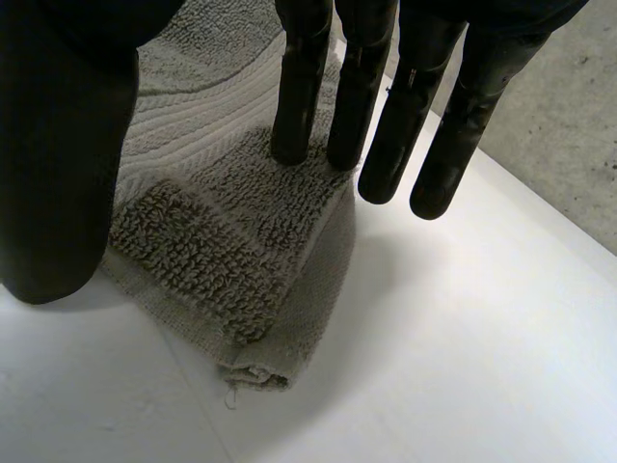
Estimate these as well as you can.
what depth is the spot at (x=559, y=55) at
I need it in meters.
0.474 meters

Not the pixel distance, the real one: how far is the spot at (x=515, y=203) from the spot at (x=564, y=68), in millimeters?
195 millimeters

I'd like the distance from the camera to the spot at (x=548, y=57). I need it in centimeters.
48.2 centimeters

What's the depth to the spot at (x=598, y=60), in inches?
17.7 inches

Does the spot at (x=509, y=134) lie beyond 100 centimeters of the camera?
No

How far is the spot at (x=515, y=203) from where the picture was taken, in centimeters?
43.6 centimeters

